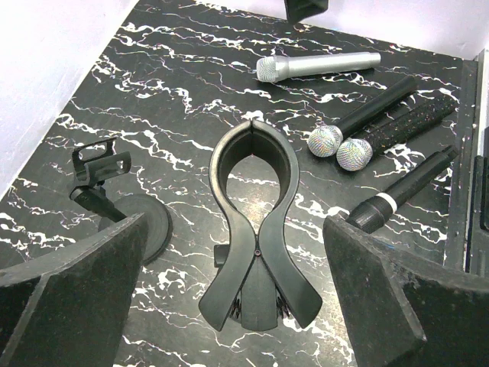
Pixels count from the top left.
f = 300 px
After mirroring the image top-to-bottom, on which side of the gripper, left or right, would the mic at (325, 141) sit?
right
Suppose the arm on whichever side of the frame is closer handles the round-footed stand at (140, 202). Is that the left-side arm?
yes
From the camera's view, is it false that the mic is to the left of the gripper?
yes
